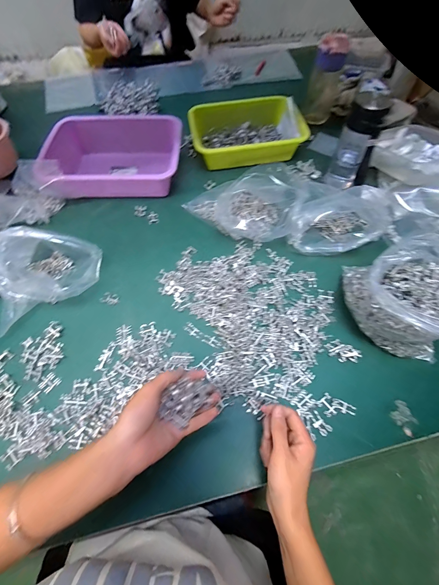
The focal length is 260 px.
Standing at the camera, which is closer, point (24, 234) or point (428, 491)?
point (24, 234)

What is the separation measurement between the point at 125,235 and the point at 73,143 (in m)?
0.291

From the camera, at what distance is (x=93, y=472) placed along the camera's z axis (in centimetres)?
25.3

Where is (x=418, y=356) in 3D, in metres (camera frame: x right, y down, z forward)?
(0.317, 0.103, 0.422)

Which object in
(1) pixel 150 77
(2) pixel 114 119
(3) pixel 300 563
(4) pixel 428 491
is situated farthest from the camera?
(4) pixel 428 491

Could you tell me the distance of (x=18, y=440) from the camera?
1.252 feet

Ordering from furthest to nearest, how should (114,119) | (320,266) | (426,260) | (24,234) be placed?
(114,119), (320,266), (24,234), (426,260)

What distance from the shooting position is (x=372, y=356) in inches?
16.82

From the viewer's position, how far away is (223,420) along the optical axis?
1.290 ft

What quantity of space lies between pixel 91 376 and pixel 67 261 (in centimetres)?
24.1

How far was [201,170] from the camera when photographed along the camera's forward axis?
25.85 inches

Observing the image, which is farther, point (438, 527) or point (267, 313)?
point (438, 527)

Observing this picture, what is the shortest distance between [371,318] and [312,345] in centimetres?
9.7

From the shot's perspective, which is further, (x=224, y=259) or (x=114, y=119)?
(x=114, y=119)

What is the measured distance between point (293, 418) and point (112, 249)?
1.495ft

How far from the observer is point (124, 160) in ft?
2.252

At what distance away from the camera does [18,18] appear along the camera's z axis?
4.269ft

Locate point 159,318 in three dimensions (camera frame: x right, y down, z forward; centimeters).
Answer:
(-10.8, 4.7, 47.3)

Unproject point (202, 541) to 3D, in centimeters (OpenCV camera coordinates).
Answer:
(-2.2, 31.9, 33.8)

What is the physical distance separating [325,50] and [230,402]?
0.766 metres

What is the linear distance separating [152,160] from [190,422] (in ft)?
2.131

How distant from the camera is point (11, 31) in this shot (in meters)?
1.326

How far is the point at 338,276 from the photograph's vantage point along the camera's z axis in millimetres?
497
